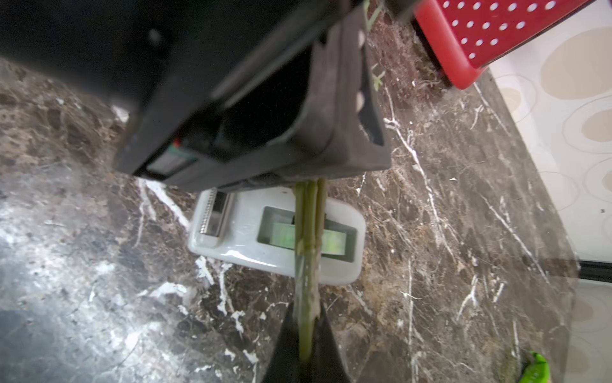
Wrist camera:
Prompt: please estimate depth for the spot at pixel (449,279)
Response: approx. 26.8 cm

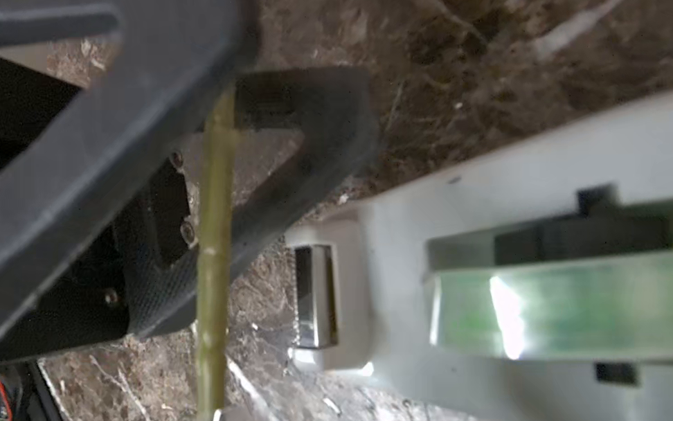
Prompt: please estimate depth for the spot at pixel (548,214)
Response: approx. 10.0 cm

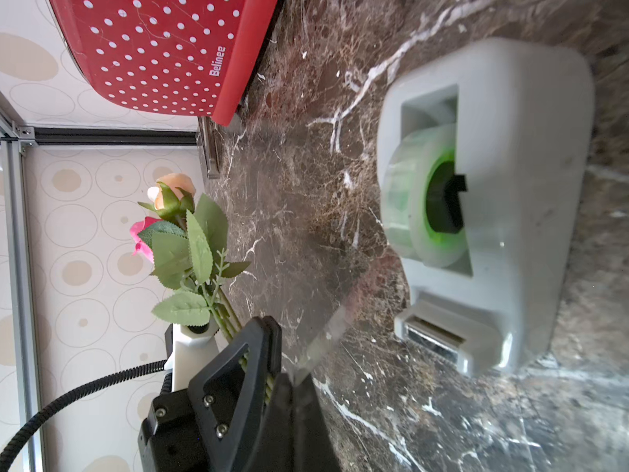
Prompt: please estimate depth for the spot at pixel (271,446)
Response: approx. 6.3 cm

